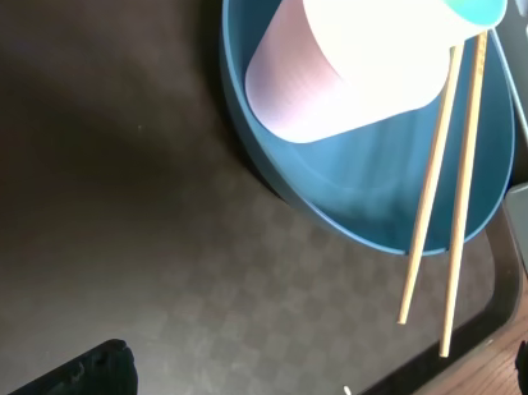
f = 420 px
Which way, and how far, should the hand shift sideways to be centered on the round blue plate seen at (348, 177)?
0.015 m to the right
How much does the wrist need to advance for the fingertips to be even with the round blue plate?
Approximately 0.165 m
